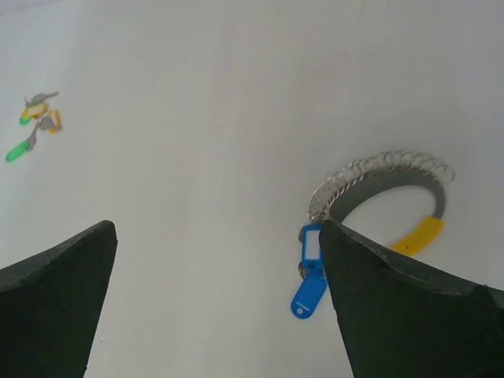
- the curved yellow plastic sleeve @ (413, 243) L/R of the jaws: right
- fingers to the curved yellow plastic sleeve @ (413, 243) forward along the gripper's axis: 8.0 cm
